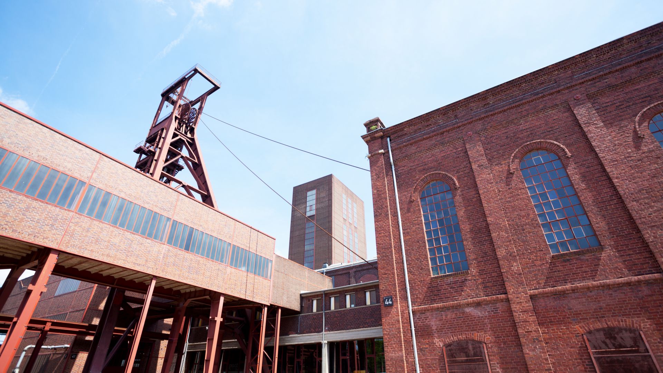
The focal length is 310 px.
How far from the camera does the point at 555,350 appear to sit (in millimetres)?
8305

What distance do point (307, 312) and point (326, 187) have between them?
35196 mm

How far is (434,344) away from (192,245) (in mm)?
11397

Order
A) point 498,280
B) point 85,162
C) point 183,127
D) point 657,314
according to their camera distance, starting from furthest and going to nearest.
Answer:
point 183,127 > point 85,162 > point 498,280 > point 657,314

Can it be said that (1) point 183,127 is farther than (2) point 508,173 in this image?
Yes

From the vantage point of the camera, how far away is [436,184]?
12461 mm

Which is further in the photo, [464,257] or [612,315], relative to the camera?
[464,257]

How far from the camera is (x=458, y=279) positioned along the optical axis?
10398 millimetres

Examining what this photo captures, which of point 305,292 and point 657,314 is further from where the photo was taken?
point 305,292

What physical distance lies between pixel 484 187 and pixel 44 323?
23.6 m

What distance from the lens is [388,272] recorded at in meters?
11.8

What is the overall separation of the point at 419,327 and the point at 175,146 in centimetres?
1861

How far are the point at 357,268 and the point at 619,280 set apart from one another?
2400 centimetres

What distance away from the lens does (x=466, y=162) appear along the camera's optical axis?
1200 cm

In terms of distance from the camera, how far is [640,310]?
7789mm

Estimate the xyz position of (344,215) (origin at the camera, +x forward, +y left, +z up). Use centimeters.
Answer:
(5584, -225, -516)

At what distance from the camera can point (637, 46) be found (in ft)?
33.7

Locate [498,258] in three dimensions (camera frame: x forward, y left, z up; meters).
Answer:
(9.94, -5.31, -2.28)

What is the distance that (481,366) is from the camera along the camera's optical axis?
29.7ft

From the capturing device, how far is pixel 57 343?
70.4 ft

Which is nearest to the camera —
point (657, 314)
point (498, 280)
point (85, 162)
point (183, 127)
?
point (657, 314)

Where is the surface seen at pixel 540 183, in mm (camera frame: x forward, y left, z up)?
(10383, -6939, 86)

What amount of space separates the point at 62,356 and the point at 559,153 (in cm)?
3019
